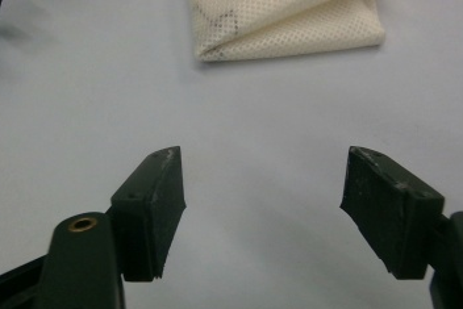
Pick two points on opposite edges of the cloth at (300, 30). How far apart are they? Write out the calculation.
Real size ≈ 14.7 cm
Edge pixels: (192, 30), (384, 30)
Apparent size = 384 - 192 = 192 px
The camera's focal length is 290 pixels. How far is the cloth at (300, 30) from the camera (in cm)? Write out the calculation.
Distance from the camera = focal length * real size / apparent size = 290 * 14.7 / 192 = 22.2 cm
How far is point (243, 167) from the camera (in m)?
0.17
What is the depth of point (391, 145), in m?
0.17
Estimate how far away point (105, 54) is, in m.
0.25
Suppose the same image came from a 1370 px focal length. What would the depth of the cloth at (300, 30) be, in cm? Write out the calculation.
Distance from the camera = focal length * real size / apparent size = 1370 * 14.7 / 192 = 104.9 cm
